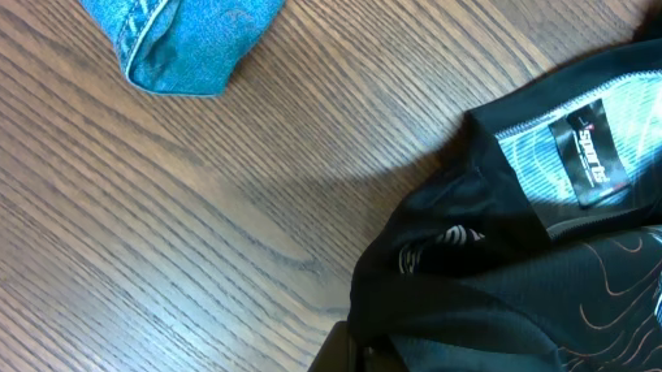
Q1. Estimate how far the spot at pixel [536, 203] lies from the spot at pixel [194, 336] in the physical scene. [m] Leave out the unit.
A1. 0.200

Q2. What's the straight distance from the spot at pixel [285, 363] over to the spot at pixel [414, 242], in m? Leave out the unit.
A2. 0.099

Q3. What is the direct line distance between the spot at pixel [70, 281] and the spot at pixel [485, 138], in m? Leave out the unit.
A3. 0.232

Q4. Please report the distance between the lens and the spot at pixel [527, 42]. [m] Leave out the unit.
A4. 0.214

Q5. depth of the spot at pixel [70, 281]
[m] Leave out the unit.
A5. 0.233

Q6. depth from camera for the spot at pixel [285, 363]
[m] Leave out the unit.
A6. 0.235

